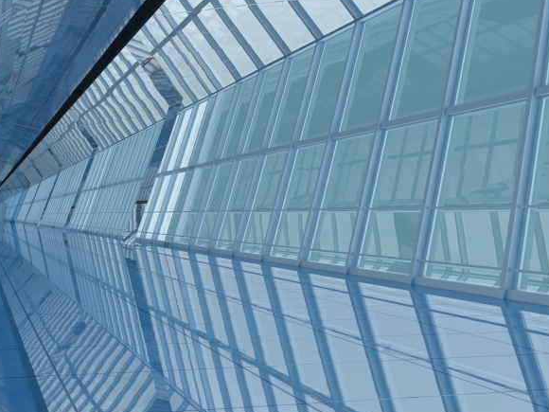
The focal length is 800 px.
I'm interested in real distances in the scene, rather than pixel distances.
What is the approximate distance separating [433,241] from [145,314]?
1244 inches

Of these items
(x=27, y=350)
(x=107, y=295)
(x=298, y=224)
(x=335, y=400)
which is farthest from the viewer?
(x=298, y=224)

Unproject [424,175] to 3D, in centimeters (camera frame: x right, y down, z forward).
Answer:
(679, -142, 3816)

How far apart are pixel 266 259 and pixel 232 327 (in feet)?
32.9

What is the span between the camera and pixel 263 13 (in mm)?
12946

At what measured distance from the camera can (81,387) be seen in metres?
4.37

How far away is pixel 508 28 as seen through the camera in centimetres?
4402

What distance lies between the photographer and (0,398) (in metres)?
4.10

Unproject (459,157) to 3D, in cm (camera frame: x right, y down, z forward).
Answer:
(880, -231, 3985)

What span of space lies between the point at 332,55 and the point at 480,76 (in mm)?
8669

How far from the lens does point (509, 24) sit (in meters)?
44.2

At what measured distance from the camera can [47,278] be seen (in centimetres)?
1138

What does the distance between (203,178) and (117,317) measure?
32873mm

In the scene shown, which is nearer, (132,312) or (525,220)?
(132,312)

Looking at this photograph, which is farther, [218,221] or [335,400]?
[218,221]

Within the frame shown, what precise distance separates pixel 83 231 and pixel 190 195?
19.7 meters

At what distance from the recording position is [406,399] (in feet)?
13.9

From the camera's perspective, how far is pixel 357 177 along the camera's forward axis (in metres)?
35.7

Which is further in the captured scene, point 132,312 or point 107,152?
point 107,152

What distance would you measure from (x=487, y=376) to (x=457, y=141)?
36.2 m

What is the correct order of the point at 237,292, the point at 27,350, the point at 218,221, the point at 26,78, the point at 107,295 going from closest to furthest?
1. the point at 27,350
2. the point at 107,295
3. the point at 237,292
4. the point at 26,78
5. the point at 218,221

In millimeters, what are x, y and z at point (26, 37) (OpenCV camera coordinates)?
(-4465, -2894, 14191)

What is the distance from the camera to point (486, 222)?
40.4 metres
